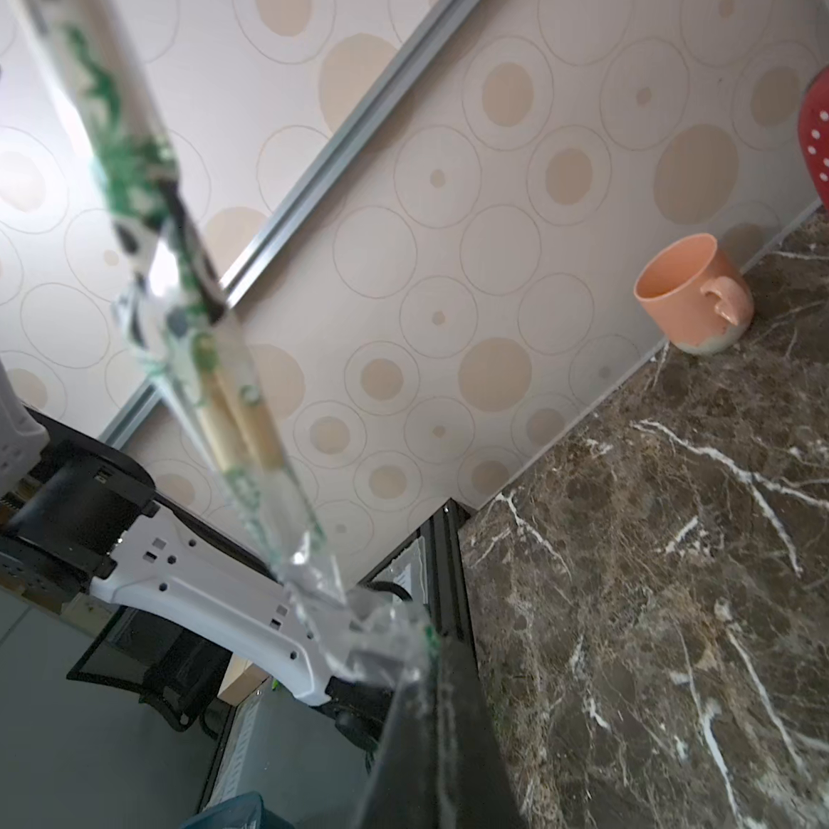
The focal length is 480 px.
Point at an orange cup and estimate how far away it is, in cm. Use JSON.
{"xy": [694, 299], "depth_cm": 47.3}
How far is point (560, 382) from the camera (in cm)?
68.3
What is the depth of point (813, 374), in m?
0.413
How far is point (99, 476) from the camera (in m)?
0.359
